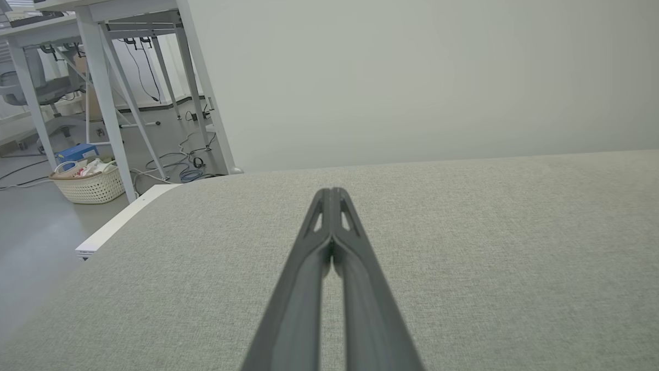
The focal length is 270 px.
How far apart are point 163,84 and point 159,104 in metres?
0.208

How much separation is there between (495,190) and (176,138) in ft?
7.243

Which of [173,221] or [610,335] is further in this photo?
[173,221]

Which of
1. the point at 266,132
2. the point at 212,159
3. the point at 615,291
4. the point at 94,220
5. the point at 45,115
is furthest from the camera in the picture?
the point at 45,115

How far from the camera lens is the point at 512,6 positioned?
51.2cm

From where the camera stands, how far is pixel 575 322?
21.1 cm

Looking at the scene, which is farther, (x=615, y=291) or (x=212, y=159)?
(x=212, y=159)

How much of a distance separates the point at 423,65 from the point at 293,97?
0.313 metres

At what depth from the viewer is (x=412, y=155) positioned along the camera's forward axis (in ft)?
2.329

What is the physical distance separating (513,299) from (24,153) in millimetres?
3376

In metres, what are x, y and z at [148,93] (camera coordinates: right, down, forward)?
(-1.758, -0.903, 2.493)

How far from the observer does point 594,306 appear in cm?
21.9

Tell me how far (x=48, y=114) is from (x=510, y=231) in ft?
10.649

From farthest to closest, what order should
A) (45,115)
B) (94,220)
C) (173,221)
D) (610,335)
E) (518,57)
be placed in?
(45,115) > (94,220) > (518,57) > (173,221) > (610,335)

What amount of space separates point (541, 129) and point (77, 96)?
10.315ft

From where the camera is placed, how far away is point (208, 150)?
1.713m

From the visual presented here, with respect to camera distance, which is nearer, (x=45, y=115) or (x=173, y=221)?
(x=173, y=221)

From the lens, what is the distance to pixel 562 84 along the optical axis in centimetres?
57.7

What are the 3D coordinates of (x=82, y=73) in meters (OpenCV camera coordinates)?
(-1.893, -0.854, 1.891)

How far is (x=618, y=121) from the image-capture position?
0.600 m

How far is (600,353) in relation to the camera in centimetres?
19.1

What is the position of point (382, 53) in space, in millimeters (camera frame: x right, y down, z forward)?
(117, -294, 588)

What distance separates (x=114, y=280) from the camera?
301mm
